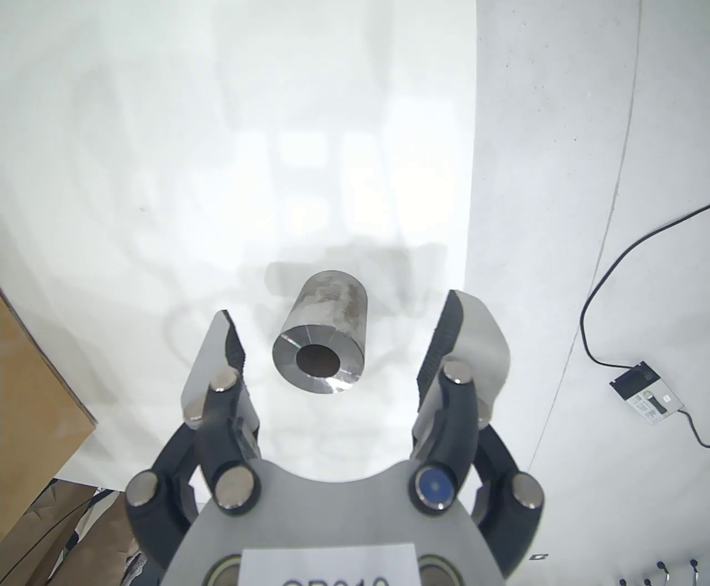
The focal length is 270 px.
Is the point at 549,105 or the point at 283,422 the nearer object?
the point at 283,422

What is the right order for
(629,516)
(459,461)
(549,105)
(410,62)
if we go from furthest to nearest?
1. (629,516)
2. (549,105)
3. (410,62)
4. (459,461)

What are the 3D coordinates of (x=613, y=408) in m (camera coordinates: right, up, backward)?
(0.924, -0.391, -0.883)

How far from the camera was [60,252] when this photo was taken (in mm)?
150

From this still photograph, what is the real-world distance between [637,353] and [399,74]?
3.720 feet

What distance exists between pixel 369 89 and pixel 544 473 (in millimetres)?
1474

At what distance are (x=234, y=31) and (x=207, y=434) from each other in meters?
0.14

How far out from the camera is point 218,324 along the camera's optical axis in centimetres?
10.0

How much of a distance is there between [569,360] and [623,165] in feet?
1.84

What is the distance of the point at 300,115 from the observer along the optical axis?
10.5 cm

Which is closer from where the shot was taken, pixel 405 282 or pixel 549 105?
pixel 405 282

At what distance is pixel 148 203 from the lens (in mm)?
130

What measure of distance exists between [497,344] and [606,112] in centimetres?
78.2

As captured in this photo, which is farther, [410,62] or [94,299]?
[94,299]

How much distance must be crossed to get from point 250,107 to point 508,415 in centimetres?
115.1

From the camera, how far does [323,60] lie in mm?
94

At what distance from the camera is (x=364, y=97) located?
100 mm

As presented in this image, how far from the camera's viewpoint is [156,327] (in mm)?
177

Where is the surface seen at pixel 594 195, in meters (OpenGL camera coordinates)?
(0.575, 0.237, -0.588)

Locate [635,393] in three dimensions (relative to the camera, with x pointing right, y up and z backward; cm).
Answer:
(90.2, -30.2, -78.4)

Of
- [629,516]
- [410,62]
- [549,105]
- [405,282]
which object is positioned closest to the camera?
[410,62]

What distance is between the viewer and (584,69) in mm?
486

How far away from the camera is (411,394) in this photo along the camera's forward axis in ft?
0.62
